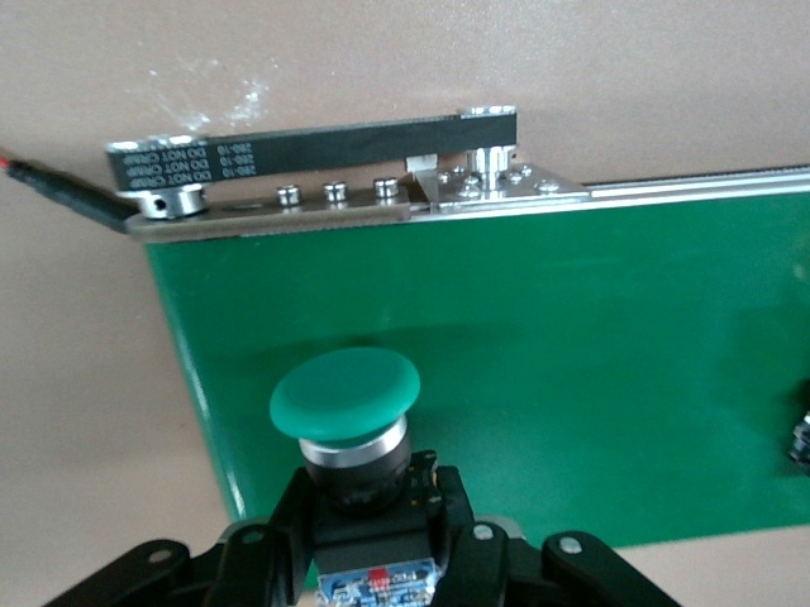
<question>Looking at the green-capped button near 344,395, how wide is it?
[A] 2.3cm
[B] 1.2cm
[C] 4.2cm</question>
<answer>C</answer>
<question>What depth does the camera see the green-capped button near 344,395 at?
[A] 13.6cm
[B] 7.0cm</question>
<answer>A</answer>
